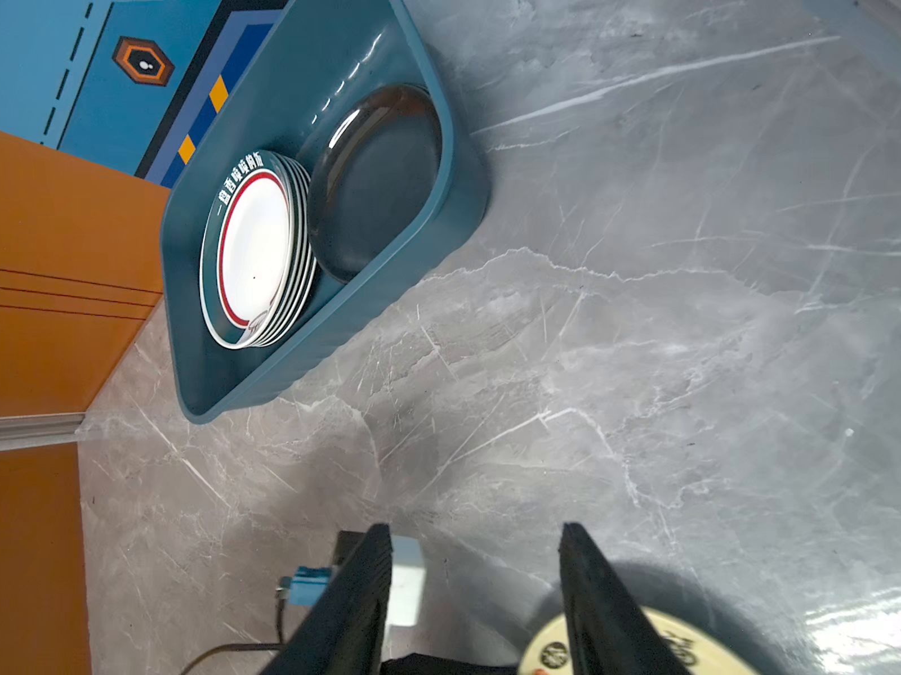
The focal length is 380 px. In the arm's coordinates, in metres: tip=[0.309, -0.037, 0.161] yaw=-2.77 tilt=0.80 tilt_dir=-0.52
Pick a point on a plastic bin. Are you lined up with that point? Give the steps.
Plastic bin: pixel (342, 48)
Going straight down, the gripper lands at: (609, 447)
Gap right in the image ≈ -0.210 m
Gap up in the image ≈ 0.313 m
Image right, in the arm's axes = (cos(yaw), sin(yaw)) = (cos(-2.77), sin(-2.77)) = (-0.932, -0.363)
Image up, in the arm's axes = (-sin(yaw), cos(yaw)) = (0.363, -0.932)
Move = gap right · image right + gap up · image up = -0.210 · (-0.932, -0.363) + 0.313 · (0.363, -0.932) = (0.309, -0.215) m
Goal = tip + move = (0.309, -0.037) + (0.309, -0.215) = (0.618, -0.252) m
Distance to move = √(0.309² + (-0.215)²) = 0.376 m
Lined up (within 0.02 m)? 0.376 ≥ 0.02, so no
